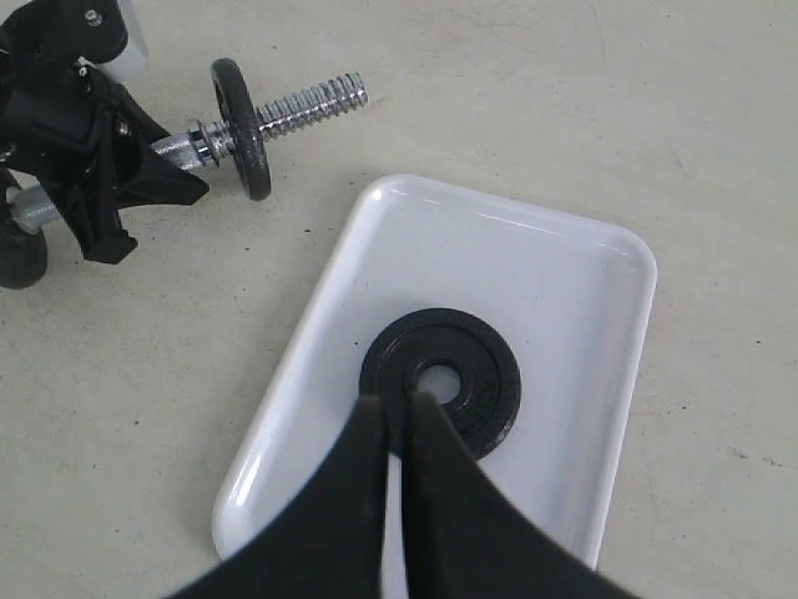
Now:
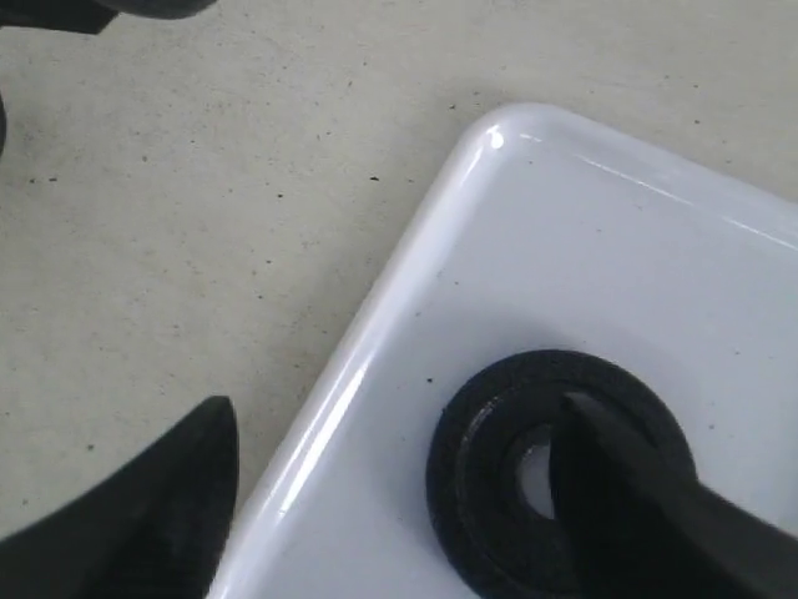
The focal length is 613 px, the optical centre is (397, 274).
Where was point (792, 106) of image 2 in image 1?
[549, 158]
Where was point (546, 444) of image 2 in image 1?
[428, 364]
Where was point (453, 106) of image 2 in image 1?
[352, 182]
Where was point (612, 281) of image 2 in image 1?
[458, 268]
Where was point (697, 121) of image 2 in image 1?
[497, 173]
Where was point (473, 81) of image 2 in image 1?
[362, 166]
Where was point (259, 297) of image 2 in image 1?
[240, 312]
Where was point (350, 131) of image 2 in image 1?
[289, 205]
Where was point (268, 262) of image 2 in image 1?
[244, 290]
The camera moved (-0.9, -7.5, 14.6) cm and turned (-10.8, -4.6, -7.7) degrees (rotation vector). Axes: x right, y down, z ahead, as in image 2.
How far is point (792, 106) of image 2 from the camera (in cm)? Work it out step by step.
In image 1: (549, 158)
Lens distortion: small
Without the rotation = (549, 158) rotated by (10.8, 4.6, 7.7) degrees = (636, 55)
Parallax in x = 636 - 792 = -156 px
Pixels from centre = 636 - 397 = 239 px
Depth = (focal length * move right - pixels from centre * move ahead) / parallax = (613 * (-0.9) - 239 * 14.6) / (-156) = (-551.7 - 3489.4) / (-156) = -4041.1 / (-156) = 25.9 cm
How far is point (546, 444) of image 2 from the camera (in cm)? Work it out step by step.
In image 1: (428, 364)
Lens distortion: small
Without the rotation = (428, 364) rotated by (10.8, 4.6, 7.7) degrees = (472, 255)
Parallax in y = 255 - 444 = -189 px
Pixels from centre = 255 - 274 = -19 px
Depth = (focal length * move down - pixels from centre * move ahead) / parallax = (613 * (-7.5) - (-19) * 14.6) / (-189) = (-4597.5 - (-277.4)) / (-189) = -4320.1 / (-189) = 22.9 cm
